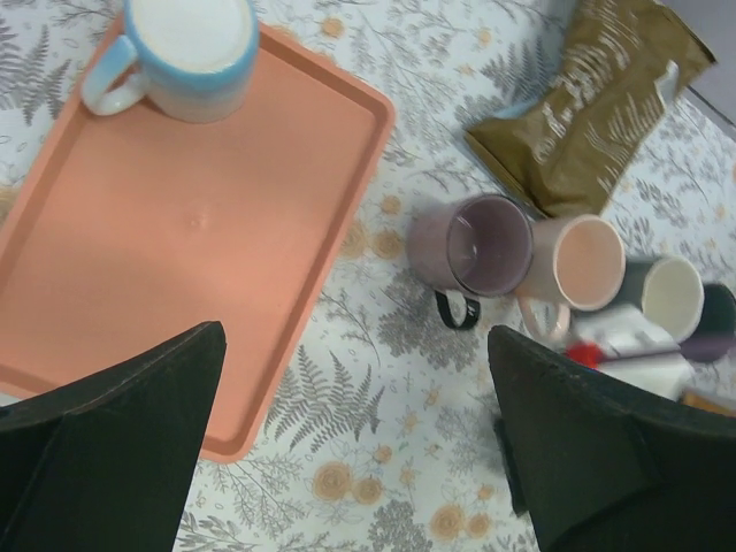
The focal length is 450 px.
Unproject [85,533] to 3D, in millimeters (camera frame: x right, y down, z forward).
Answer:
(-47, 44, 77)

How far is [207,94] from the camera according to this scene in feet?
1.00

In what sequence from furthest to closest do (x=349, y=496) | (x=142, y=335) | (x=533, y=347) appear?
1. (x=349, y=496)
2. (x=142, y=335)
3. (x=533, y=347)

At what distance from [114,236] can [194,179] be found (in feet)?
0.25

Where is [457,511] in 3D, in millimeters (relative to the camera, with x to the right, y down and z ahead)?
(108, 253, 491)

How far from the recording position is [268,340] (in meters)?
0.40

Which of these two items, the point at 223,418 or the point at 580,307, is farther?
the point at 580,307

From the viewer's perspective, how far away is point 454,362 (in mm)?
479

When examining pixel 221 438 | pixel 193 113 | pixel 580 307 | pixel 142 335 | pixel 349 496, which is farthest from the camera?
pixel 349 496

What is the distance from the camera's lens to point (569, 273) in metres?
0.47

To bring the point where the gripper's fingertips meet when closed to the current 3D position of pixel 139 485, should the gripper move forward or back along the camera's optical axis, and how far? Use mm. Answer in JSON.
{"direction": "back", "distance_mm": 55}

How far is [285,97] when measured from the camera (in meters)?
0.39

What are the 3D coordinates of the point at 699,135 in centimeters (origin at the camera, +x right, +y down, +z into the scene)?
(44.6, -19.0, 58.3)

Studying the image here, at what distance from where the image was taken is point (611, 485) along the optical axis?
7.7cm

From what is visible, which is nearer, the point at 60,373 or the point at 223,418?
the point at 60,373

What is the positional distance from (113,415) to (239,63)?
0.27 m

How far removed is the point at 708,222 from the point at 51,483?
2.452ft

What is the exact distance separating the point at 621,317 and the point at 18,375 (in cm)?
41.7

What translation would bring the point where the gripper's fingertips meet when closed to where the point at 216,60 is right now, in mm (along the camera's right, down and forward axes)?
(-89, -158, 136)

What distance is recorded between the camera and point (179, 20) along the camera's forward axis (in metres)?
0.28

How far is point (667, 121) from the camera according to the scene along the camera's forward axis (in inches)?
22.11

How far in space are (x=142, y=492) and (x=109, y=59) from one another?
11.13 inches

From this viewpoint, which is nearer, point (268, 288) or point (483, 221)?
point (268, 288)

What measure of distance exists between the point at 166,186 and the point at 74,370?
162 millimetres

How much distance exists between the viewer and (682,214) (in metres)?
0.58

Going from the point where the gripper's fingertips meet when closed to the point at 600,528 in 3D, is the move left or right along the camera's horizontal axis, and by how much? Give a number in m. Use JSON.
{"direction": "right", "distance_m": 0.045}

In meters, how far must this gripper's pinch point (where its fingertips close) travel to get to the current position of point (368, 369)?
0.31
